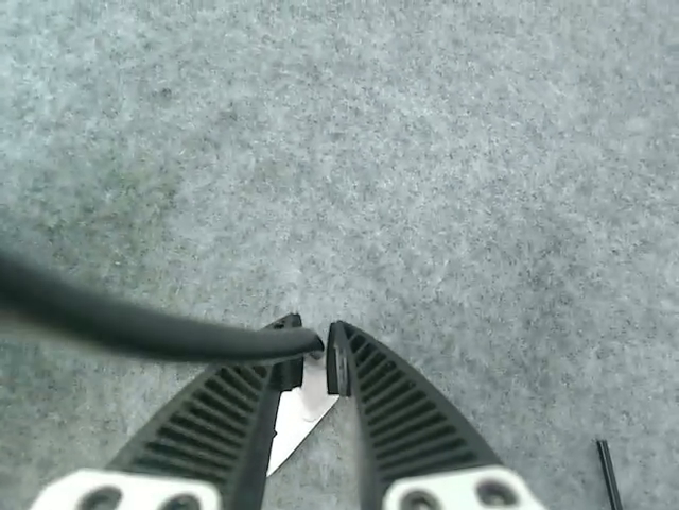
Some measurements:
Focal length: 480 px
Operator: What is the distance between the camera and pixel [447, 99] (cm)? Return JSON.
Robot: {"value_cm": 23.8}
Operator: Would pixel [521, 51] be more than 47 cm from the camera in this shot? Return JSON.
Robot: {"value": false}
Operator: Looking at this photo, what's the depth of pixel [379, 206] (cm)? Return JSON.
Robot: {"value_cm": 21.6}
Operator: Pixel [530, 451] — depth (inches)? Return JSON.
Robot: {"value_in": 7.6}
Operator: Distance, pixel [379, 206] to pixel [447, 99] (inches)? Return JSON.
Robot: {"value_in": 2.7}
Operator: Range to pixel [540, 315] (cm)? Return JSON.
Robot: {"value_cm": 21.2}
